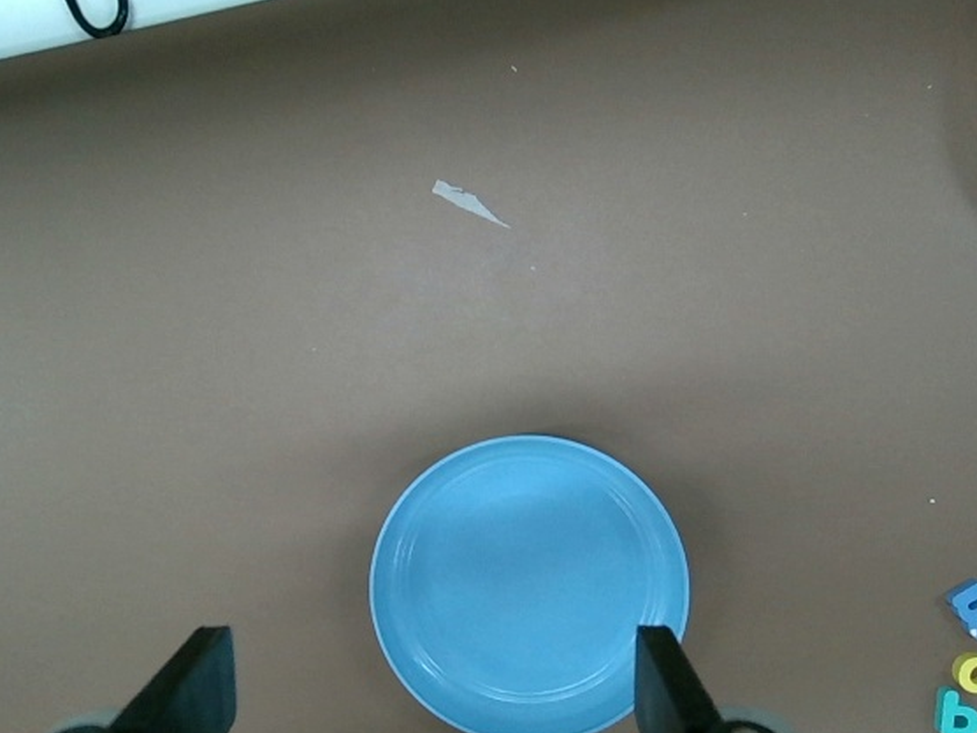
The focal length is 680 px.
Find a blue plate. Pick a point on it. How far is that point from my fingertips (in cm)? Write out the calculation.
Where the fingertips would meet: at (437, 641), depth ≈ 16.4 cm
Blue plate: at (522, 559), depth ≈ 44.0 cm
Ahead = object depth - fingertip depth = 44.0 - 16.4 = 27.6 cm
Right of the fingertips ≈ 3.8 cm
Down from the fingertips ≈ 5.1 cm
Straight-line distance = sqrt(ahead^2 + right^2 + down^2) = sqrt(27.6^2 + 3.8^2 + 5.1^2) = 28.3 cm
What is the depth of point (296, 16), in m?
0.429
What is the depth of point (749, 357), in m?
0.433
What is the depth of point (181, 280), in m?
0.442
